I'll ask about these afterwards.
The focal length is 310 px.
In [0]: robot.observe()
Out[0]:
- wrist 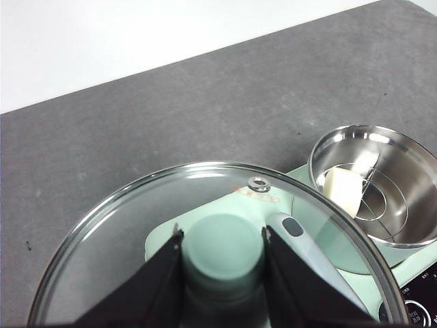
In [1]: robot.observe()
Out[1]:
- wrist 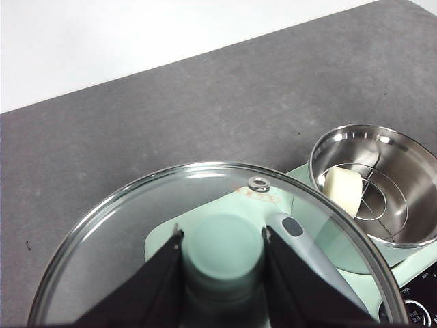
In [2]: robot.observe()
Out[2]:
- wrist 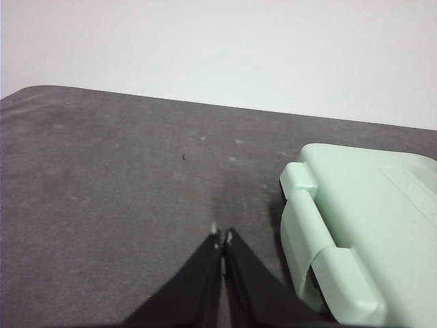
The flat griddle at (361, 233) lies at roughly 0.223m from the camera.
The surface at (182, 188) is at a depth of 0.398m.
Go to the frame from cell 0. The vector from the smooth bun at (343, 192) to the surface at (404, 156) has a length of 0.111m.
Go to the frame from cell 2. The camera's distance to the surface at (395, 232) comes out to 0.226m.
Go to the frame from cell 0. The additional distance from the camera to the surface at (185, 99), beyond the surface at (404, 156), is 0.214m.
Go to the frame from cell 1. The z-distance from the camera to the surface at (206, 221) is 0.107m.
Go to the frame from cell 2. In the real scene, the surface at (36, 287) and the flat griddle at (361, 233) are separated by 0.253m, point to point.
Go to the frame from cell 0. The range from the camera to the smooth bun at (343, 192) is 0.344m.
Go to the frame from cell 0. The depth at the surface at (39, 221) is 0.442m.
